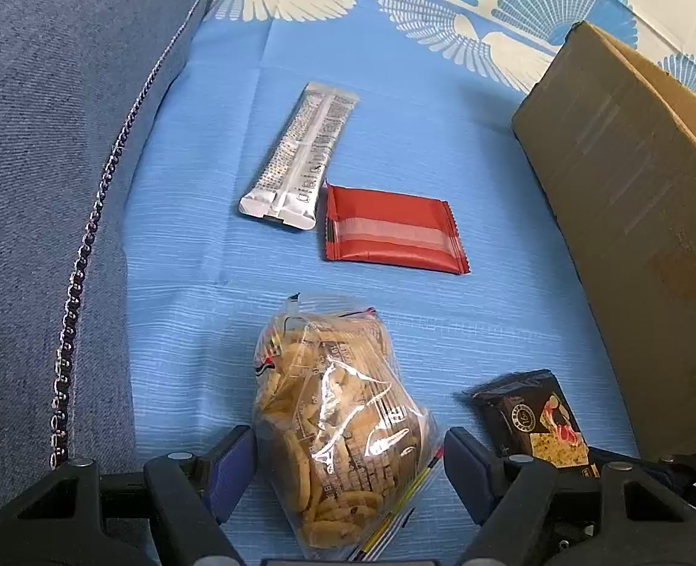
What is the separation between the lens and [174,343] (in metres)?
0.18

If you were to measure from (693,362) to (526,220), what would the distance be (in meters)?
0.16

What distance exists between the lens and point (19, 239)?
10.0 centimetres

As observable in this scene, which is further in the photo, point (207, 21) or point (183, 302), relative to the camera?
point (207, 21)

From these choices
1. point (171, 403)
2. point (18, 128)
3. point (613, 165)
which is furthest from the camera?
point (613, 165)

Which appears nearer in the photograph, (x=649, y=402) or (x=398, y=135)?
(x=649, y=402)

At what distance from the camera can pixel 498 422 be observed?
18.8 centimetres

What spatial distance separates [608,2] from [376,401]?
705mm

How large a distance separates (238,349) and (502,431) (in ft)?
0.40

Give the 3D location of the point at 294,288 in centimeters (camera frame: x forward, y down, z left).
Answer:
(21.4, 0.2, 2.5)

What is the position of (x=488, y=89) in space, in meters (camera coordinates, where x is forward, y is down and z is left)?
(0.439, -0.209, -0.148)

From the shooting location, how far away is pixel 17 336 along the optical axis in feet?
0.32

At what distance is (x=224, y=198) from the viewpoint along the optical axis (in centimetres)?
23.9

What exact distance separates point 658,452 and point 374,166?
25.4 cm

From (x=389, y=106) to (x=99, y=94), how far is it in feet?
0.81

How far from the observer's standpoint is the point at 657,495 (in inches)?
2.65

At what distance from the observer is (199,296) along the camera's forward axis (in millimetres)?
197

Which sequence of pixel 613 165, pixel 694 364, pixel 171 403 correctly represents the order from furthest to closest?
pixel 613 165 > pixel 694 364 > pixel 171 403

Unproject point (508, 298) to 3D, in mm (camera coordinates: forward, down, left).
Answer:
(257, 8, -95)

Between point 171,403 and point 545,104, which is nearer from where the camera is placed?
point 171,403

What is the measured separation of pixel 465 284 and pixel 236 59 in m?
0.26

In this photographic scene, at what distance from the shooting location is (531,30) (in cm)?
53.8

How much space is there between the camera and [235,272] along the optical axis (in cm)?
21.1
